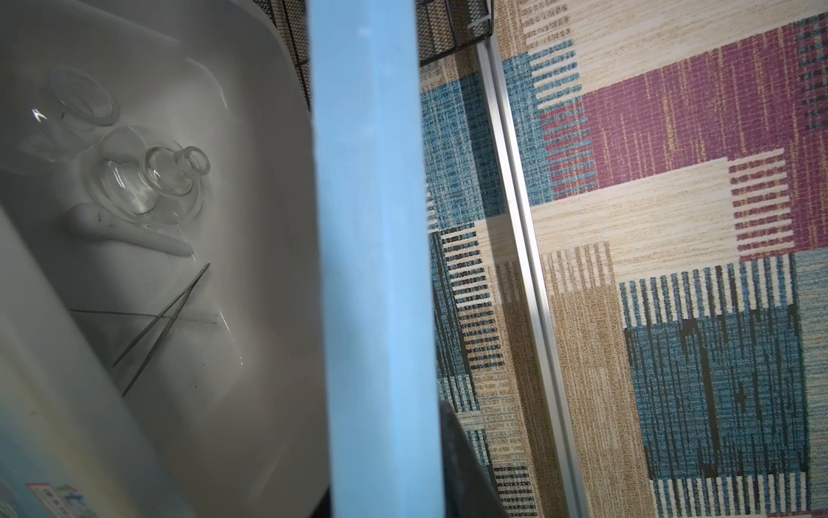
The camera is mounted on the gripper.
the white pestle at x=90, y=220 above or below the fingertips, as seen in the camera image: Above.
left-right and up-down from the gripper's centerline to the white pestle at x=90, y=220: 24 centimetres to the left / 1 centimetre up.
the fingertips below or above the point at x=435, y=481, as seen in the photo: Above.
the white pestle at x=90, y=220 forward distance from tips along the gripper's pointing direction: 15 centimetres.
